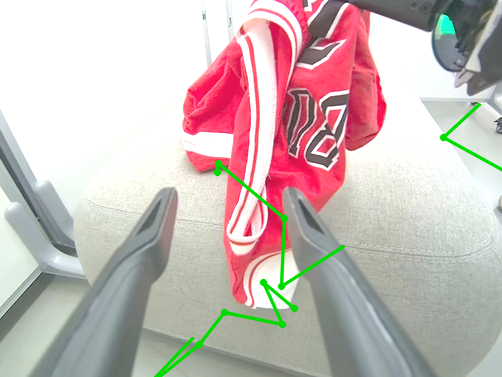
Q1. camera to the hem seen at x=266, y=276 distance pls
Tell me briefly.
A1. Around 8.9 inches.

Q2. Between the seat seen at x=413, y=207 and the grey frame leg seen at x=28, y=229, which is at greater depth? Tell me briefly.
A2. Farther: the grey frame leg

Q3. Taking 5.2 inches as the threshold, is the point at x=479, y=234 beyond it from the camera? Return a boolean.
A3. True

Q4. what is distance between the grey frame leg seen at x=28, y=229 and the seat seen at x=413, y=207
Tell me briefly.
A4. I get 27.9 inches.

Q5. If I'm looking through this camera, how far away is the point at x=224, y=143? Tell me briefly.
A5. Close to 13.4 inches.

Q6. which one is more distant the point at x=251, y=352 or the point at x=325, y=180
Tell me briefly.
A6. The more distant is the point at x=251, y=352.

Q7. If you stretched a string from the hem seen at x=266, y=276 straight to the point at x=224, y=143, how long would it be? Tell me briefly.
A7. Looks like 7.0 inches.

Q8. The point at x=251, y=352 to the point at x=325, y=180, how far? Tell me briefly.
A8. My estimate is 12.3 inches.

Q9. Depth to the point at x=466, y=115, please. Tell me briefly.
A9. Approximately 50.6 inches.

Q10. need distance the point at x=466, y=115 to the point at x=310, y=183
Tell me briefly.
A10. Straight line: 58.8 inches.

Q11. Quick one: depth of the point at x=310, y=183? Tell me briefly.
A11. Roughly 7.7 inches from the viewpoint.

